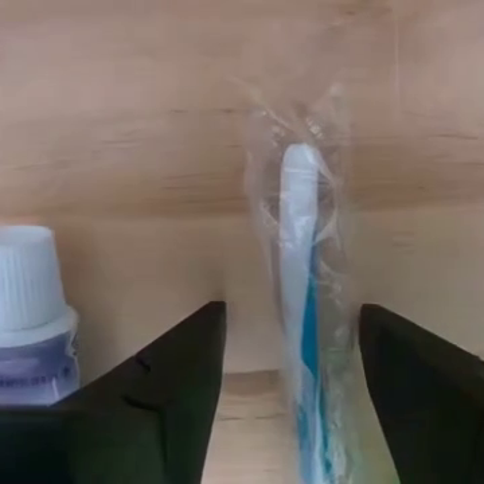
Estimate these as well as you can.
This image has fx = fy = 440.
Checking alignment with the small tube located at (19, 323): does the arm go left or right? Left.
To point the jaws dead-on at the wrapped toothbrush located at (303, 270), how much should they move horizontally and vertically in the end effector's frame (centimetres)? Left 0.1 cm, then up 1.4 cm.
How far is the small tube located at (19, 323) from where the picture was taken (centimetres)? About 8.6 cm.
